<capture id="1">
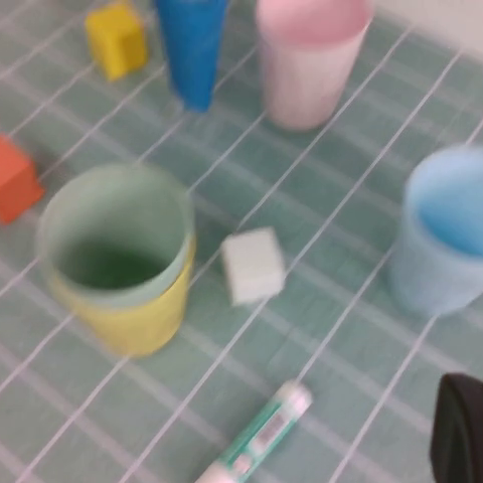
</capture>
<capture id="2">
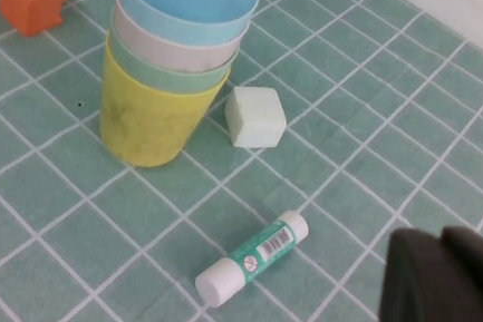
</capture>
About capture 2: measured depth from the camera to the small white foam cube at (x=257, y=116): 0.498 metres.
